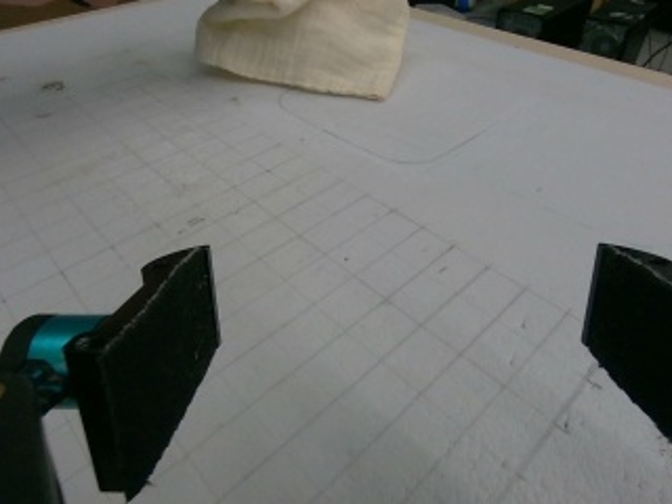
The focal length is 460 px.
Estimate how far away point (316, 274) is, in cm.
20.6
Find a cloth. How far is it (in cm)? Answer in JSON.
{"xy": [311, 36], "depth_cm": 34.5}
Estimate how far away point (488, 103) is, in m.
0.330
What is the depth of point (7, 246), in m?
0.223
